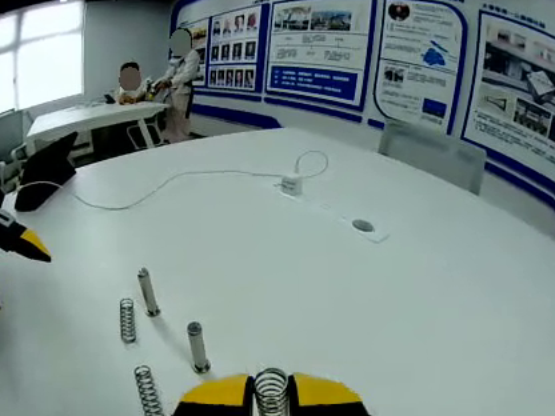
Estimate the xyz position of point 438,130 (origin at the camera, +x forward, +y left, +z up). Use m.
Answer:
(1.790, -1.181, 0.611)

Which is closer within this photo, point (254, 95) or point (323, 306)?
point (323, 306)

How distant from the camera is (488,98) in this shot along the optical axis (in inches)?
56.17

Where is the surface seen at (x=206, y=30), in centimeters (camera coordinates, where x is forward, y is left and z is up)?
(324.5, 95.0, 250.0)

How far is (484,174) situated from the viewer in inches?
63.59

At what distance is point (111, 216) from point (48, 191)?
25.2 cm

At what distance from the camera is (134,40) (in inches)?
140.58

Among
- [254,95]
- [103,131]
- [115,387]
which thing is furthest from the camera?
[254,95]

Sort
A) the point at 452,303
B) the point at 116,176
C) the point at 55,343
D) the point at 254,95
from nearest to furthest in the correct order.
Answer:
1. the point at 55,343
2. the point at 452,303
3. the point at 116,176
4. the point at 254,95

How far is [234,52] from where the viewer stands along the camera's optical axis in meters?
3.017

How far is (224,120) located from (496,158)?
310.2 centimetres

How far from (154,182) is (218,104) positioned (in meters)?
3.281

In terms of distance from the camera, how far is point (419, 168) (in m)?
0.971

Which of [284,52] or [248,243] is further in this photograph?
[284,52]

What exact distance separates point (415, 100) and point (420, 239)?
180.9 cm

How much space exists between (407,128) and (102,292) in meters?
1.078

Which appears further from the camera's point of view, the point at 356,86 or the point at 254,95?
the point at 254,95

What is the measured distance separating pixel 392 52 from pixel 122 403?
238.5 centimetres

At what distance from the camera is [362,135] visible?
2.279 metres

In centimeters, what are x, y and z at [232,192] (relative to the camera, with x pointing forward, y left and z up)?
(55.4, 8.8, 3.1)

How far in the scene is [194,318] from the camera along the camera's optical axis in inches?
10.53

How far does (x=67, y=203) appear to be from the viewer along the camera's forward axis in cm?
47.2

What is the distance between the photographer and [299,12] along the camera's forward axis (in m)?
2.230
